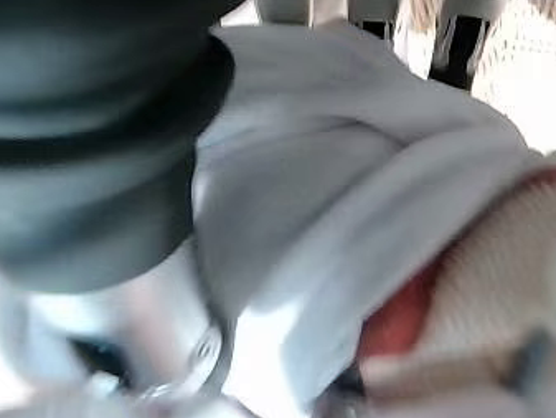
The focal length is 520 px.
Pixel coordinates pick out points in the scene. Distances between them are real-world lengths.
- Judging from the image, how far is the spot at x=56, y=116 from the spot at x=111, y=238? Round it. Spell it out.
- Two centimetres
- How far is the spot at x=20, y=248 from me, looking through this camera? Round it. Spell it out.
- Seven centimetres
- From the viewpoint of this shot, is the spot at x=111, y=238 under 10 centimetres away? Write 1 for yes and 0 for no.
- 1
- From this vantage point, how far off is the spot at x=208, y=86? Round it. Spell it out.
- Seven centimetres
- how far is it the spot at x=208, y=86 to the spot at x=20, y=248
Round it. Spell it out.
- Three centimetres
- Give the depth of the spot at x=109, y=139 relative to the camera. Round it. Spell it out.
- Six centimetres
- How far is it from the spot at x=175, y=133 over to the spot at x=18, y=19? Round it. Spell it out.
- Two centimetres
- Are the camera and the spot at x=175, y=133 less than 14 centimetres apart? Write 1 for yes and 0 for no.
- 1
